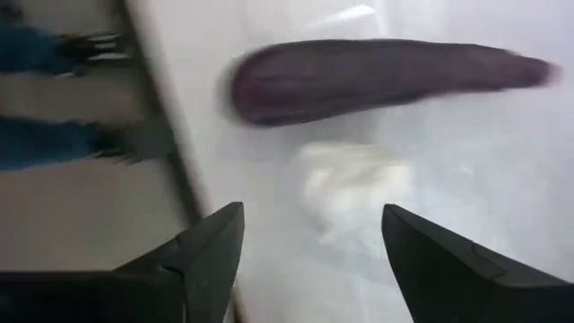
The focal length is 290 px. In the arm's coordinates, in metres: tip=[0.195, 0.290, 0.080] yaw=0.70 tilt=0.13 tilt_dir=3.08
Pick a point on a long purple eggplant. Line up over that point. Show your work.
Long purple eggplant: at (386, 76)
Where the gripper would land: (315, 160)
Offset right in the picture ≈ 0.033 m
Offset up in the picture ≈ 0.050 m
Picture right, in the arm's axes = (cos(yaw), sin(yaw)) = (cos(0.70), sin(0.70)) = (0.765, 0.644)
Picture up, in the arm's axes = (-sin(yaw), cos(yaw)) = (-0.644, 0.765)
Move = offset right × picture right + offset up × picture up = 0.033 × (0.765, 0.644) + 0.050 × (-0.644, 0.765) = (-0.007, 0.060) m
Target = tip + move = (0.195, 0.290) + (-0.007, 0.060) = (0.188, 0.350) m
Distance to move = √((-0.007)² + 0.060²) = 0.060 m
Lined up before moving (within 0.02 m)? 0.060 ≥ 0.02, so no
